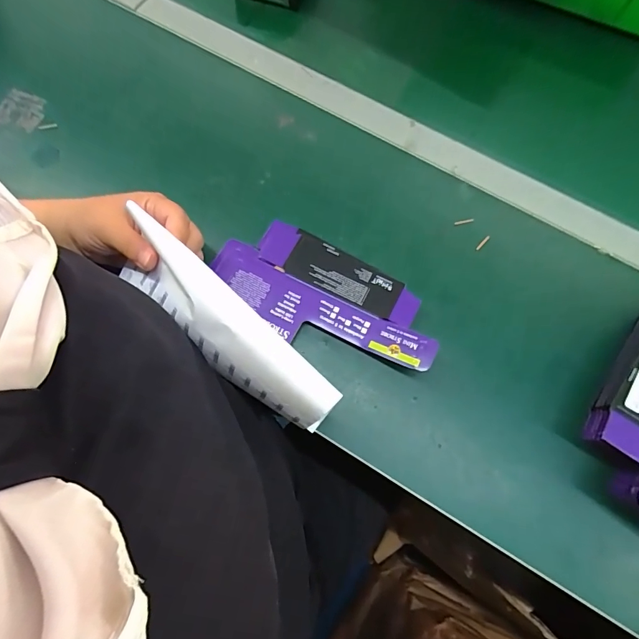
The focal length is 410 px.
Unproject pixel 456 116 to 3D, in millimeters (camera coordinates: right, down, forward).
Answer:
(192, -286, 573)

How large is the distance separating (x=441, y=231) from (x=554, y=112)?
32.9 centimetres

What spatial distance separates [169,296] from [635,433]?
38.0 centimetres

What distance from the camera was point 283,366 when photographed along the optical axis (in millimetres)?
275

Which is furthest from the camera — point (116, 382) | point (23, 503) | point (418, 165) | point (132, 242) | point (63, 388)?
point (418, 165)

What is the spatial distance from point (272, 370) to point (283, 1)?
19.04 inches

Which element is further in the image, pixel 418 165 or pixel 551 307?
pixel 418 165

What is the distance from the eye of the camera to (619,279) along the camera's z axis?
399mm

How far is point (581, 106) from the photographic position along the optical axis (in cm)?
55.7

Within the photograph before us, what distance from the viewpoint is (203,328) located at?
0.301 meters

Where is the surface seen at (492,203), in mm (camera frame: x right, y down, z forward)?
(180, -120, 422)

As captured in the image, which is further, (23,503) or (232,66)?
(232,66)

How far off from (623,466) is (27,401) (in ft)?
1.409

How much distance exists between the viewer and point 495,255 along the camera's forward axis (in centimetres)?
40.0

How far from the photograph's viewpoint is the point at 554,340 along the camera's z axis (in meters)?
0.376

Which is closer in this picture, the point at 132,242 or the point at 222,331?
the point at 222,331

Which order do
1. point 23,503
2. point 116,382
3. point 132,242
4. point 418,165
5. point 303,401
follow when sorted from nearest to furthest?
point 23,503, point 116,382, point 303,401, point 132,242, point 418,165

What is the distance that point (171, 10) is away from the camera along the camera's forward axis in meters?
0.495

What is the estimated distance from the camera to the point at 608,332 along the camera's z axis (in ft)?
1.238

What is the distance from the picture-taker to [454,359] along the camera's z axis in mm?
380

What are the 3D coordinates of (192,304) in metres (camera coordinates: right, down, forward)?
(-0.094, -0.011, 0.301)

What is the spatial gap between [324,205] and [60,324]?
34.3cm

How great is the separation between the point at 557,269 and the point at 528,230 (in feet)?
0.156
